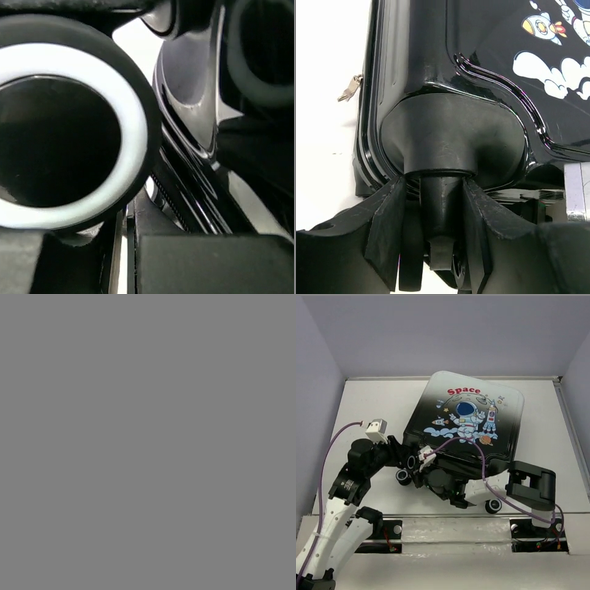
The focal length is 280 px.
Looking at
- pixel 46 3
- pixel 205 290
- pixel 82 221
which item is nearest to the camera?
pixel 205 290

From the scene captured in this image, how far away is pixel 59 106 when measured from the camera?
0.201 feet

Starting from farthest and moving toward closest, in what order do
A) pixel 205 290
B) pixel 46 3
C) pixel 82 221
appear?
pixel 82 221, pixel 46 3, pixel 205 290

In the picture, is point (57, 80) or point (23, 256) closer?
point (23, 256)

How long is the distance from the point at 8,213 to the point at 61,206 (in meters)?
0.01

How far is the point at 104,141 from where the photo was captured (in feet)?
0.22

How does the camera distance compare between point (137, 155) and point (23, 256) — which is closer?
point (23, 256)

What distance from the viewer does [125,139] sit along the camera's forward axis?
0.07 meters

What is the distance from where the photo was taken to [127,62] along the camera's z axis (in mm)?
61

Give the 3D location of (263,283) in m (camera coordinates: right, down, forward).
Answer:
(0.013, 0.015, 0.030)

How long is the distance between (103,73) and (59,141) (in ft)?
0.06

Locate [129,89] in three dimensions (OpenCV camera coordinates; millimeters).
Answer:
(-4, -13, 63)

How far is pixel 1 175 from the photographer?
6.3 cm

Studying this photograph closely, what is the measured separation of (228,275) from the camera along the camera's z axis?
0.03 meters

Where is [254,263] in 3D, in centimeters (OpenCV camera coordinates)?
(1.2, 1.3, 3.2)

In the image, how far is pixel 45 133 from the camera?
63 millimetres

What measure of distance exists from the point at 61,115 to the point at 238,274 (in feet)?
0.16

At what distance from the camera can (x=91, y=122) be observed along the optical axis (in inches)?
2.56

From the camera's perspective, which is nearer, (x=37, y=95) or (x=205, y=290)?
(x=205, y=290)

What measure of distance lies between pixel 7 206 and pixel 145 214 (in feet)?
0.14

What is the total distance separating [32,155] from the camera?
6.4 centimetres
